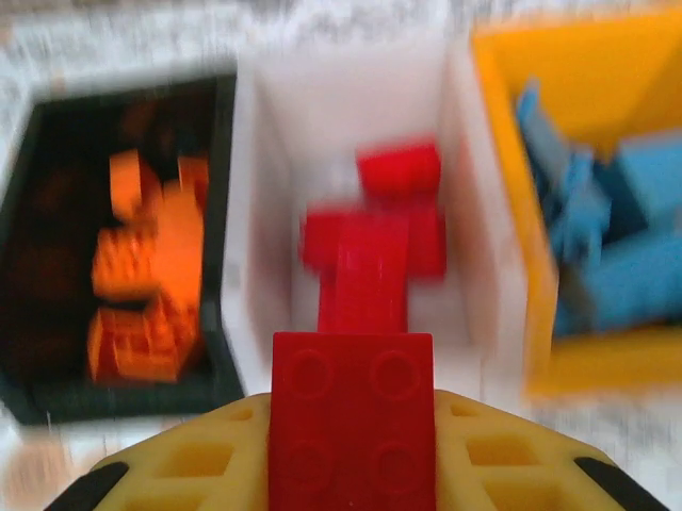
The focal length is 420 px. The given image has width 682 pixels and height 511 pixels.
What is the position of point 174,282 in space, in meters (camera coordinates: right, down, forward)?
(-0.089, 0.014, 0.217)

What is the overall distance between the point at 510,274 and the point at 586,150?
0.154m

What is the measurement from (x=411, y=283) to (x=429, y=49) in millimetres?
125

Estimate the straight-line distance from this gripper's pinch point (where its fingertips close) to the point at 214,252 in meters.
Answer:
0.108

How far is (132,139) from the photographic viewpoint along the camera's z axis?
0.254 metres

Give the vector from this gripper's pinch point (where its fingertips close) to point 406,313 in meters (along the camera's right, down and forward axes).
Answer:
(0.031, -0.005, 0.123)

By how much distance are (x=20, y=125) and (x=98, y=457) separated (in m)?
0.278

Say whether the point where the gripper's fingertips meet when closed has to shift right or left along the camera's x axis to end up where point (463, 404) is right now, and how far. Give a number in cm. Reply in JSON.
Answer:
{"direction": "right", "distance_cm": 2.2}

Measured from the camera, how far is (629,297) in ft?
0.569

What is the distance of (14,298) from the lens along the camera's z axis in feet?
0.644

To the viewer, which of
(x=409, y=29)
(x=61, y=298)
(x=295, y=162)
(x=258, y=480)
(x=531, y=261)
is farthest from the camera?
(x=409, y=29)

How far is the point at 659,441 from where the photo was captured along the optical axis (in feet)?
0.647

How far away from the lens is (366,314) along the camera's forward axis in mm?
192

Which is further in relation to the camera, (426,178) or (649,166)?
(426,178)

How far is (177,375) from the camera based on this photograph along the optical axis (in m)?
0.202

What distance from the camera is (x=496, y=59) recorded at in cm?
21.0

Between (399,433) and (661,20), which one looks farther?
(661,20)

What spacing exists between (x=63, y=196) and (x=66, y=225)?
0.053 ft

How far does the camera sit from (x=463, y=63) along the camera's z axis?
0.204 metres

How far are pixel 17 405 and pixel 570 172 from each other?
286 millimetres

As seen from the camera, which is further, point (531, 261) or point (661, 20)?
point (661, 20)

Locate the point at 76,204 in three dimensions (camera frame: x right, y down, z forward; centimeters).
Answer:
(-15.5, -2.9, 23.8)

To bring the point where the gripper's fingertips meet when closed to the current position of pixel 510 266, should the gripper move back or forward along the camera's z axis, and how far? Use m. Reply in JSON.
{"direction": "forward", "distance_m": 0.067}

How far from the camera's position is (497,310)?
16.9cm

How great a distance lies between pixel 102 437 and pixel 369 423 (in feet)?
0.744

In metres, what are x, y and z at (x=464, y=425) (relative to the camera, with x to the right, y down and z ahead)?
(0.022, 0.031, 0.074)

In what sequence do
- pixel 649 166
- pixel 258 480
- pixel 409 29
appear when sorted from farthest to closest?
pixel 409 29, pixel 649 166, pixel 258 480
